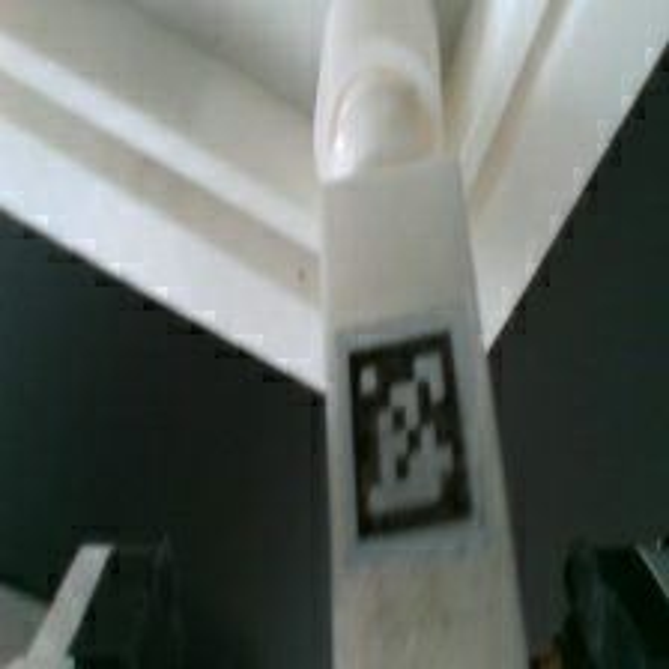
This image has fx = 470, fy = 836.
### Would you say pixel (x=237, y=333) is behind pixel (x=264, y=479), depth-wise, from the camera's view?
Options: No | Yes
No

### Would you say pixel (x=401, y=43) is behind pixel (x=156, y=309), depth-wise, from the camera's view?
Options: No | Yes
No

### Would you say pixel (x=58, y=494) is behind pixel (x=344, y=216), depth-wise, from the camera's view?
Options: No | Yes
Yes

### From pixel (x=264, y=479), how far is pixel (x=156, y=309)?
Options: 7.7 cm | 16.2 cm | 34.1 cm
7.7 cm

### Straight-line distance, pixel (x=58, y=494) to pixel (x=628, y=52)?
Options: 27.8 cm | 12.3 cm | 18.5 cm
27.8 cm

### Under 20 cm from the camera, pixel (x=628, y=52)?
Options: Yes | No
Yes

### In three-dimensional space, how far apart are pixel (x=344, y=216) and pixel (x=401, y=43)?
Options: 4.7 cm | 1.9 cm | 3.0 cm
3.0 cm

